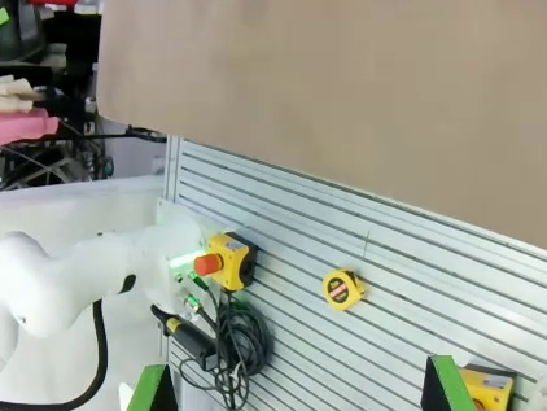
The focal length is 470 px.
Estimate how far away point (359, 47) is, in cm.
46.4
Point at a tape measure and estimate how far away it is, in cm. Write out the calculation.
Location: (341, 285)
Edge pixels: (331, 272), (353, 305)
Span in the image = √((353 - 331)² + (305 - 272)²) = 40 px
Actual span ≈ 5.9 cm
Distance from the camera = focal length · actual span / span in the image = 470 · 5.9 / 40 = 69.3 cm
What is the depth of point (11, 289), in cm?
64.1
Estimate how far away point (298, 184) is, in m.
0.741
